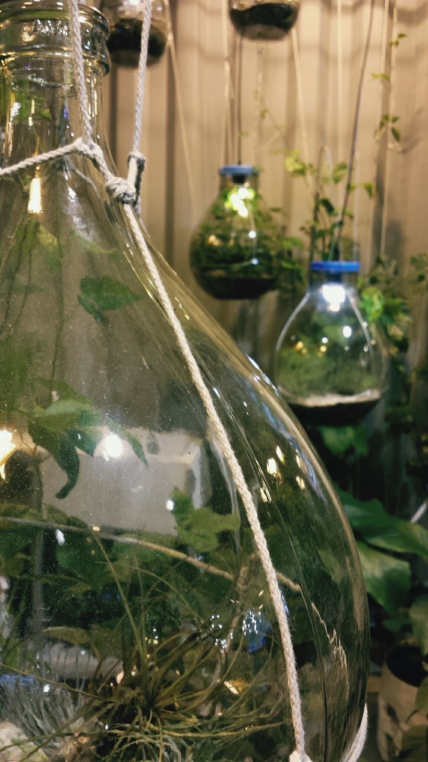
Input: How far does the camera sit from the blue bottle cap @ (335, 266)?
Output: Its depth is about 5.4 feet.
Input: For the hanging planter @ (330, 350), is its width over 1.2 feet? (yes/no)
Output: no
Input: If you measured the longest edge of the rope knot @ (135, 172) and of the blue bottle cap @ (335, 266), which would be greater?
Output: The blue bottle cap is the larger one.
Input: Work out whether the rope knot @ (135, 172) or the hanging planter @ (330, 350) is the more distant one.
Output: The hanging planter is further away.
